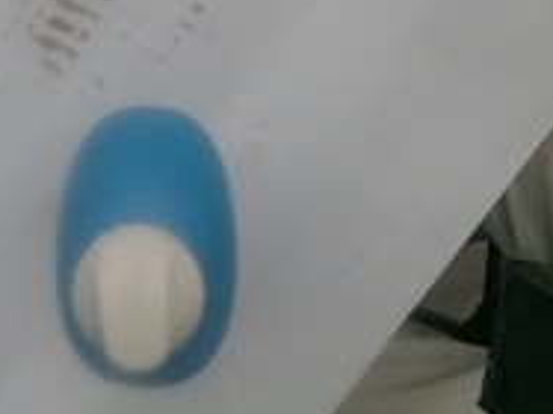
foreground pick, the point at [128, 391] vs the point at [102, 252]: point at [102, 252]
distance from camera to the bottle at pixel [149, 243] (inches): 5.9
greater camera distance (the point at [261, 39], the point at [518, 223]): point at [518, 223]
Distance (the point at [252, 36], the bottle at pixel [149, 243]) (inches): 8.3
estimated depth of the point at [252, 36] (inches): 13.3
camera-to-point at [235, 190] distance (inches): 13.4
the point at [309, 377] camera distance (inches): 14.0
